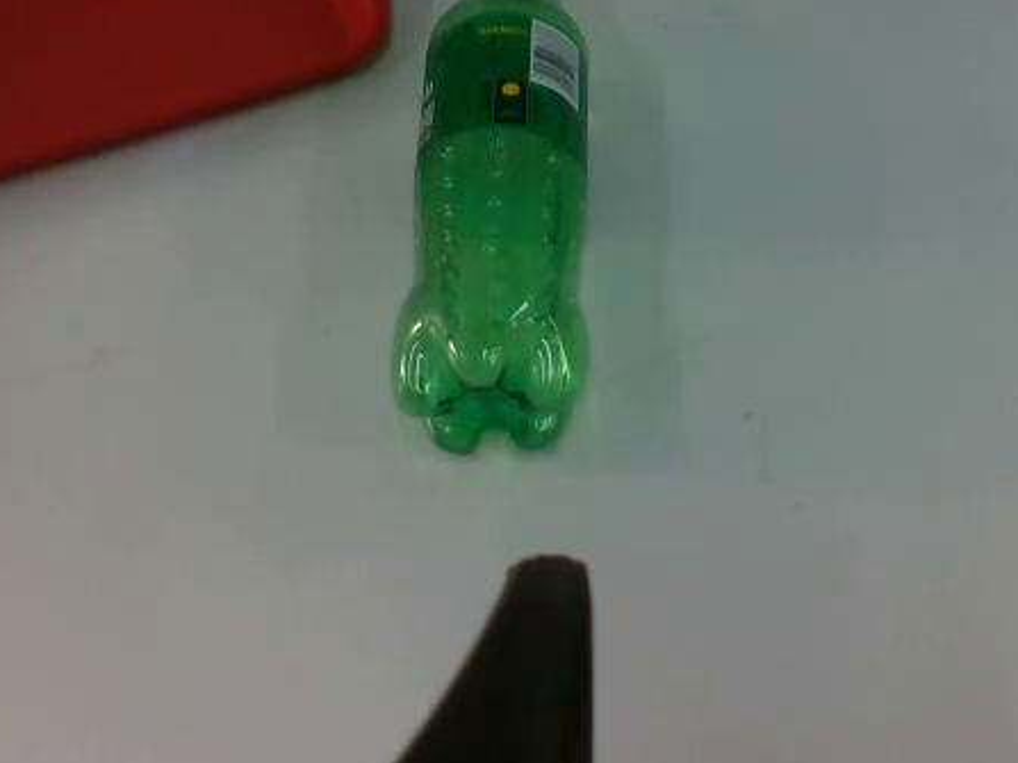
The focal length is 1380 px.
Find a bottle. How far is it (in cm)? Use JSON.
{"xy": [490, 329], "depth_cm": 42.6}
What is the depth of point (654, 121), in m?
0.554
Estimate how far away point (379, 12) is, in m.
0.570
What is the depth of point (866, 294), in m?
0.497
